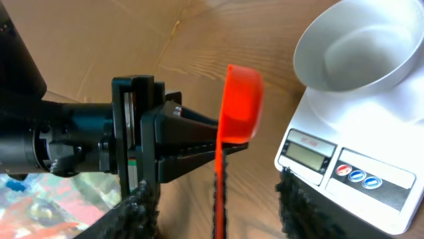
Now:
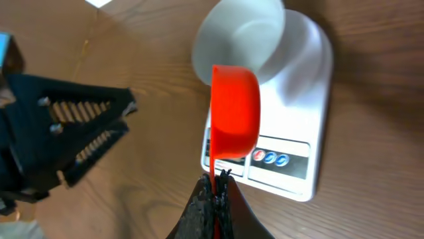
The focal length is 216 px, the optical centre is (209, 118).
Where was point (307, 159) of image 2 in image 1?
[407, 190]
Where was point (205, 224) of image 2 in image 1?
on the gripper
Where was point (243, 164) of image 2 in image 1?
[323, 174]
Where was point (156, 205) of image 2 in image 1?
hidden
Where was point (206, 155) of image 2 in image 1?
[281, 154]
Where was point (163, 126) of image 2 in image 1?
hidden
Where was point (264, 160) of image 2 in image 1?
[349, 177]
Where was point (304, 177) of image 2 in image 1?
[399, 208]
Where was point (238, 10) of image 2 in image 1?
[359, 13]
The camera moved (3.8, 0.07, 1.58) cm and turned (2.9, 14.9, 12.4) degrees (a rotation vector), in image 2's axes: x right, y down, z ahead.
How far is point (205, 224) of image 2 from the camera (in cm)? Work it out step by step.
Same point in image 1: it moves with the camera, so can't triangulate
Estimated depth ≈ 6.3 cm
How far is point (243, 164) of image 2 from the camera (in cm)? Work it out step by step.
Same point in image 1: (323, 174)
Lens distortion: small
Without the rotation = (323, 174) rotated by (-2.9, -14.9, -12.4) degrees = (269, 162)
Parallax in x = 269 - 243 = 26 px
Pixels from centre = 269 - 209 = 60 px
Depth = (focal length * move right - pixels from centre * move ahead) / parallax = (216 * 3.8 - 60 * 1.58) / 26 = (820.8 - 94.8) / 26 = 726 / 26 = 27.9 cm
